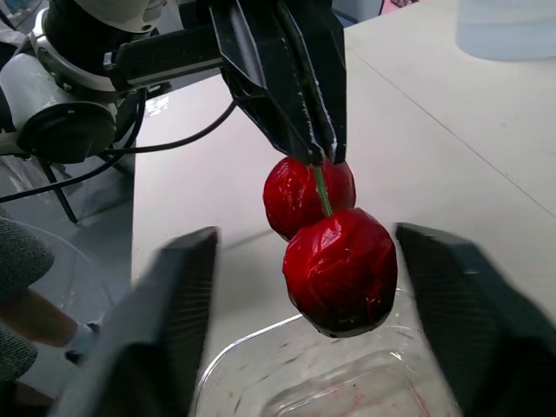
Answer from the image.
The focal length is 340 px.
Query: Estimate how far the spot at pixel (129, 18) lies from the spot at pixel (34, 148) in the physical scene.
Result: Around 11.7 centimetres
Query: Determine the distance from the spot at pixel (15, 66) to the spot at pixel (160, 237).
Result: Around 20.5 centimetres
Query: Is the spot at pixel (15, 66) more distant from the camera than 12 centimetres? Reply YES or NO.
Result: YES
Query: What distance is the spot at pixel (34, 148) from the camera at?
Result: Around 23.7 centimetres
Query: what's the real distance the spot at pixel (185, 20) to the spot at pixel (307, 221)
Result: Around 8.6 centimetres
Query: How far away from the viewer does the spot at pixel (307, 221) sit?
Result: Around 9.3 centimetres
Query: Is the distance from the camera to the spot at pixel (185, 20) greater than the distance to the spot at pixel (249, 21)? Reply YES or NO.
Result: YES
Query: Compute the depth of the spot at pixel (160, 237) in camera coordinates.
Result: Around 38.3 centimetres
